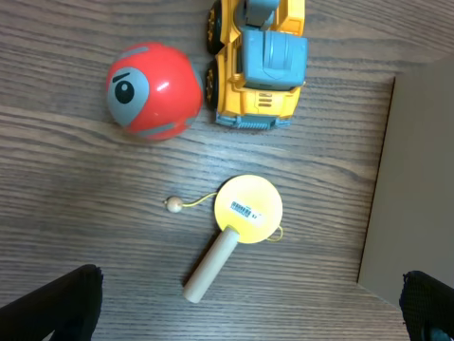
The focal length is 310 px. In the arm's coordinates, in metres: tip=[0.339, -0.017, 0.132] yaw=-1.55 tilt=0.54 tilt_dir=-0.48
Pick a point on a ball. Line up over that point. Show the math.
Ball: at (154, 82)
Where the gripper would land: (200, 218)
Gap right in the image ≈ -0.032 m
Gap up in the image ≈ 0.083 m
Image right, in the arm's axes = (cos(yaw), sin(yaw)) = (cos(-1.55), sin(-1.55)) = (0.021, -1.000)
Image up, in the arm's axes = (-sin(yaw), cos(yaw)) = (1.000, 0.021)
Move = gap right * image right + gap up * image up = -0.032 * (0.021, -1.000) + 0.083 * (1.000, 0.021) = (0.082, 0.034) m
Target = tip + move = (0.339, -0.017) + (0.082, 0.034) = (0.421, 0.017) m
Distance to move = sqrt(0.082^2 + 0.034^2) = 0.089 m
Lined up to begin with (within 0.02 m)? 0.089 >= 0.02, so no
